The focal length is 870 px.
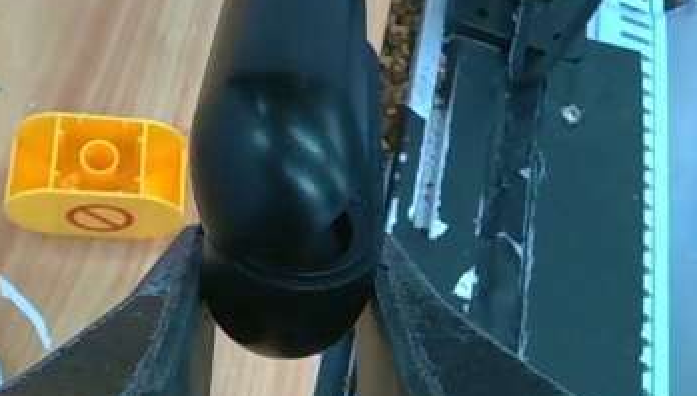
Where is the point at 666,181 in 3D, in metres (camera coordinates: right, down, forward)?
(0.148, -0.009, 0.414)

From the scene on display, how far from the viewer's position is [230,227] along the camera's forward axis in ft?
0.350

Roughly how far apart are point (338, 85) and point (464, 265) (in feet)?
0.852

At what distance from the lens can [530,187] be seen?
15.36 inches

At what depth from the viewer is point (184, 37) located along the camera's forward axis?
0.376 metres

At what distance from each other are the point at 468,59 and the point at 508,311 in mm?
125

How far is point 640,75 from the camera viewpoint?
1.438 ft

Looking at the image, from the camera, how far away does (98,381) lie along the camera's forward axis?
0.274ft

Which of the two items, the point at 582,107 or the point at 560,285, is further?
the point at 582,107

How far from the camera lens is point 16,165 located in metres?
0.296

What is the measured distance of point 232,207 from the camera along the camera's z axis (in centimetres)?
10.6

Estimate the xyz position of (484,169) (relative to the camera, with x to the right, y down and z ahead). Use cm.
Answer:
(6.0, -1.3, 39.1)

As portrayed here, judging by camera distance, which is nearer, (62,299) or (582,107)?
(62,299)

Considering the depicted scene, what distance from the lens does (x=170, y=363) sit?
0.294 feet

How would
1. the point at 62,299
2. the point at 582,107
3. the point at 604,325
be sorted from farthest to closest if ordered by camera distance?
the point at 582,107, the point at 604,325, the point at 62,299

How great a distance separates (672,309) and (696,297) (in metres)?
0.014

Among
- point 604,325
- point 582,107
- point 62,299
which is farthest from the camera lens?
point 582,107

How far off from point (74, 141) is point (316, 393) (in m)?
0.129

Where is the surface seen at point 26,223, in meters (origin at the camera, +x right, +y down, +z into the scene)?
(-0.117, 0.009, 0.308)

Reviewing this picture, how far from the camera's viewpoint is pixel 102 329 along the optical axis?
0.319ft

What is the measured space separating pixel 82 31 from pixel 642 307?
0.879 feet
